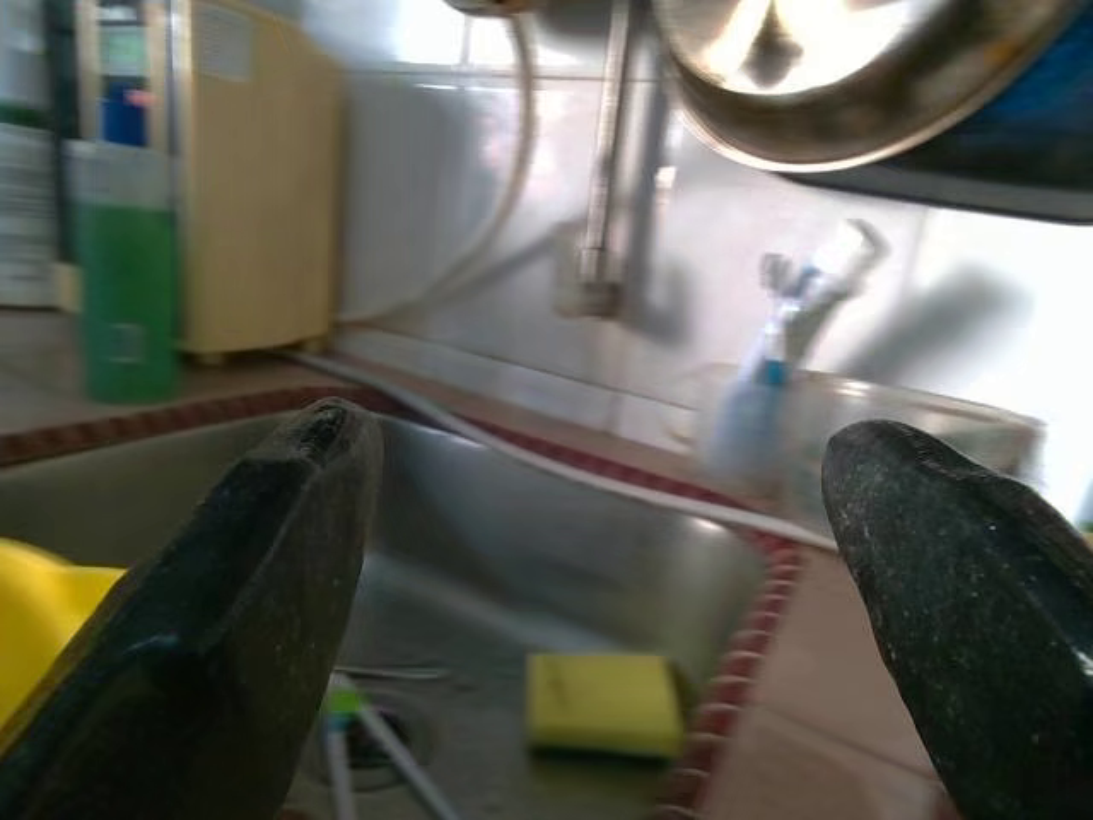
Longest side of the yellow sponge at (590, 701) — how long?
9.8 centimetres
distance camera the yellow sponge at (590, 701)
44.5 centimetres
